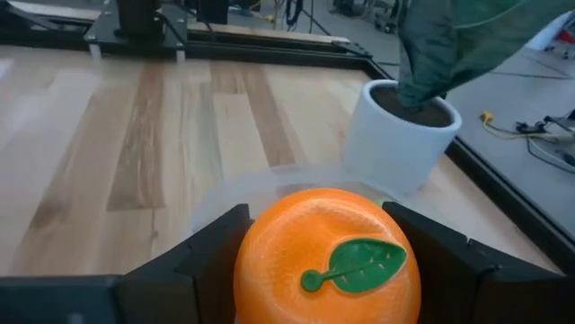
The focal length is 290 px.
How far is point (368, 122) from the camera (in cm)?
26.2
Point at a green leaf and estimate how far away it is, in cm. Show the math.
Position in the image: (366, 259)
Endpoints: (353, 239), (353, 292)
Size in pixels = 292 − 239 = 53 px
Actual size ≈ 1.3 cm
Distance = focal length × actual size ÷ size in pixels = 290 × 1.3 ÷ 53 = 7.1 cm
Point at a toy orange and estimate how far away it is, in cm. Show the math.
Position in the image: (326, 265)
Endpoints: (238, 256), (413, 256)
Size in pixels = 413 − 238 = 175 px
Actual size ≈ 4.6 cm
Distance = focal length × actual size ÷ size in pixels = 290 × 4.6 ÷ 175 = 7.6 cm
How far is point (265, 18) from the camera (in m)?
3.44
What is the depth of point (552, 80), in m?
3.85
